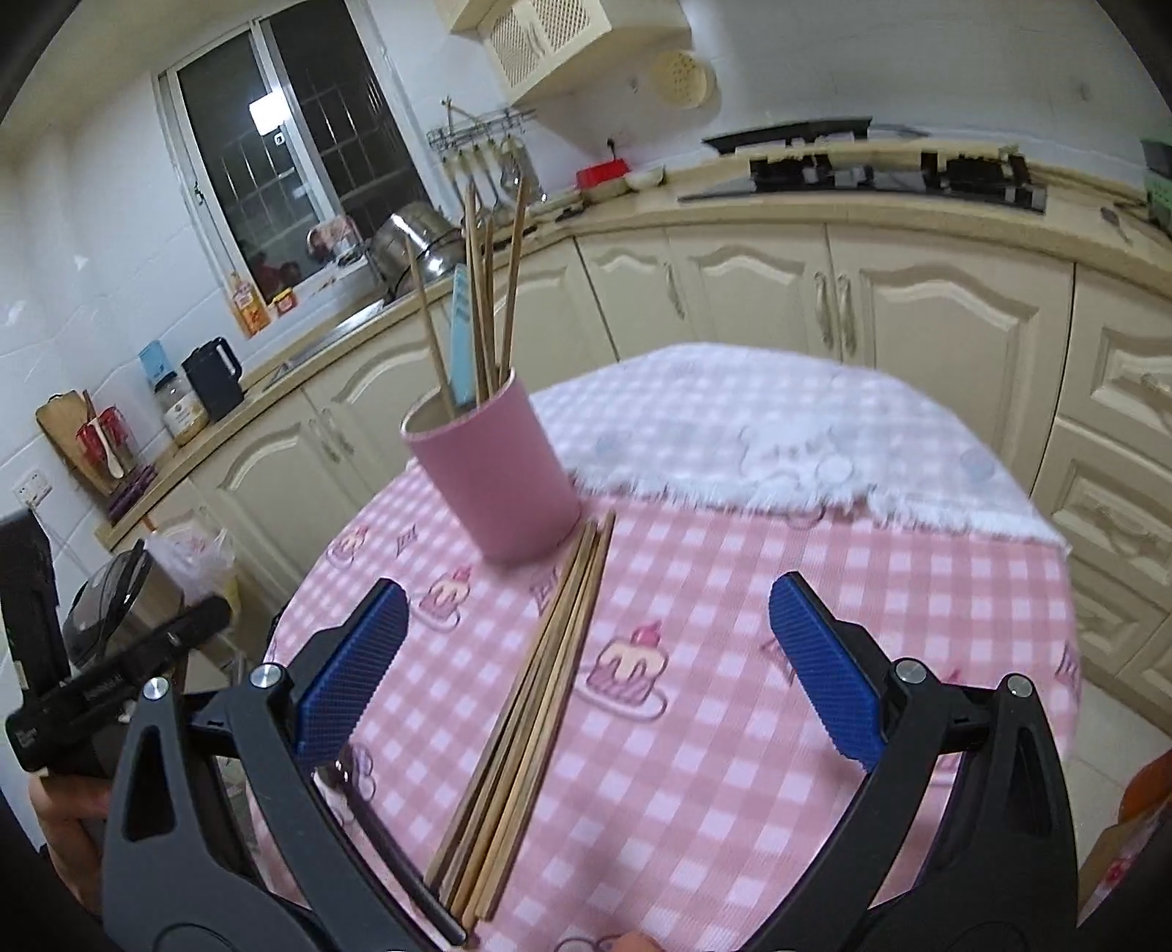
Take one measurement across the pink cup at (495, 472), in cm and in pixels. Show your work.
Physical span ≈ 7.7 cm
Opposite edges: (443, 499), (551, 444)
Span in the image = sqrt((551 - 443)^2 + (499 - 444)^2) = 121 px
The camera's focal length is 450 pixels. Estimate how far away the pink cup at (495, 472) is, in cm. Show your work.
Distance = focal length * physical span / span in the image = 450 * 7.7 / 121 = 28.6 cm
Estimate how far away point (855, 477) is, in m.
0.248
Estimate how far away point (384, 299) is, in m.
1.424
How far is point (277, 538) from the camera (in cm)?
106.9
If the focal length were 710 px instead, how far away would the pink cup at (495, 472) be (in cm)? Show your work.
Distance = focal length * physical span / span in the image = 710 * 7.7 / 121 = 45.2 cm
